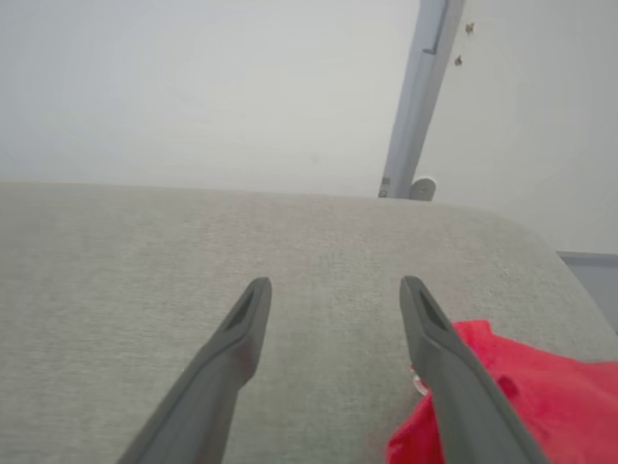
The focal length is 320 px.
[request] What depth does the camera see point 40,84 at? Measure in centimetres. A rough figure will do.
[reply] Roughly 39 cm from the viewpoint.
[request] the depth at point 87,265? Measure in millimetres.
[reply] Around 248 mm.
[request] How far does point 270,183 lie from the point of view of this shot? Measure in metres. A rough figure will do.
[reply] The depth is 0.51 m.
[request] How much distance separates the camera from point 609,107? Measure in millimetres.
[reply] Roughly 533 mm from the viewpoint.
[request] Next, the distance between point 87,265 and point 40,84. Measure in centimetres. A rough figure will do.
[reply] approx 30 cm
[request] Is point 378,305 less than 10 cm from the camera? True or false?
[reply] False.
